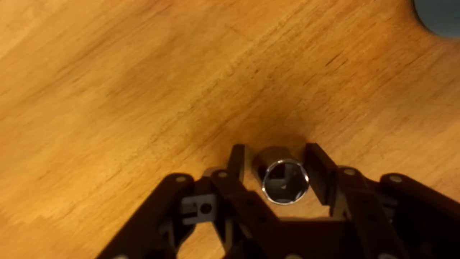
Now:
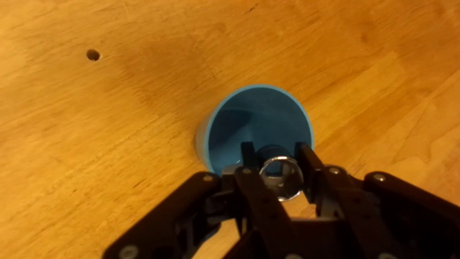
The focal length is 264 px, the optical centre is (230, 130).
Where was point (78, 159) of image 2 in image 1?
[257, 27]
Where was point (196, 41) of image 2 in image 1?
out of view
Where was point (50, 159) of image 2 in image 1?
[224, 30]
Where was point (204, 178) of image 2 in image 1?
on the gripper
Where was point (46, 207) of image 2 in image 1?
[226, 94]
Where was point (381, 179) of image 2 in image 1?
on the gripper
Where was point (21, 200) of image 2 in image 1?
[198, 85]
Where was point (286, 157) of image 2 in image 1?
moved
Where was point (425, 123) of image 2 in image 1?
out of view
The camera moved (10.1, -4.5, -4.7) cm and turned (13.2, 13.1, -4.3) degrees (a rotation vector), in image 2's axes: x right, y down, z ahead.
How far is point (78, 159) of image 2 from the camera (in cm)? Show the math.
Match in image 1: (257, 27)
Lens distortion: small
Without the rotation = (257, 27) rotated by (-13.2, -13.1, 4.3) degrees = (201, 92)
Shift in x = 201 - 78 = 123 px
Pixels from centre = 201 - 230 = -29 px
Depth = (focal length * move right - pixels from centre * move ahead) / shift = (264 * 10.1 - (-29) * (-4.7)) / 123 = (2666.4 - 136.3) / 123 = 2530.1 / 123 = 20.6 cm
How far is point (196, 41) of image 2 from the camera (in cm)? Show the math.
Match in image 1: out of view, so can't triangulate
Estimated depth ~ 23.2 cm
